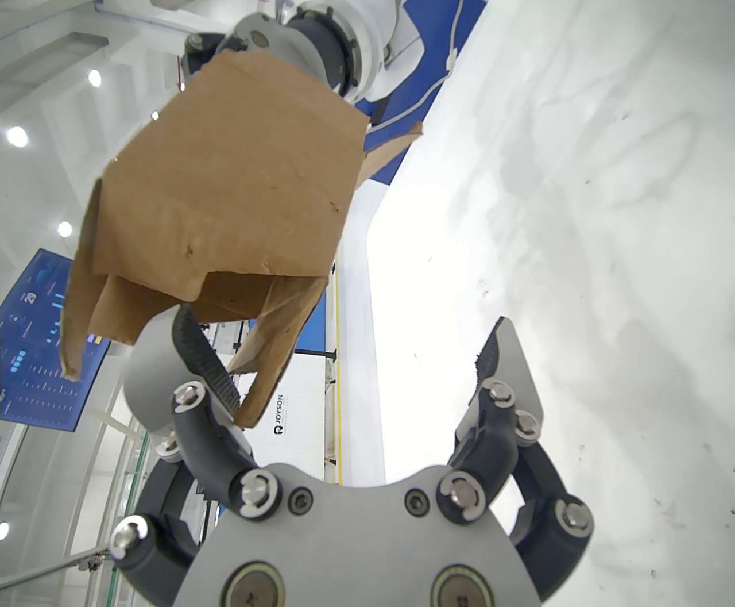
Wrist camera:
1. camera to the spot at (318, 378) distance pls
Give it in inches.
121.5 inches.
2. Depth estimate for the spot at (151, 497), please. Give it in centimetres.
6.9 centimetres.
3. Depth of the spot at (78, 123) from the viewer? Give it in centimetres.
493.4 centimetres.
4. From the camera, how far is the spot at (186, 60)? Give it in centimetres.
14.1 centimetres.
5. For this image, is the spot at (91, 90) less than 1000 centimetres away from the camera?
Yes.
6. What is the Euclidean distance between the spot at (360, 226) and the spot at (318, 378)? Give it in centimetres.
180.1 centimetres.
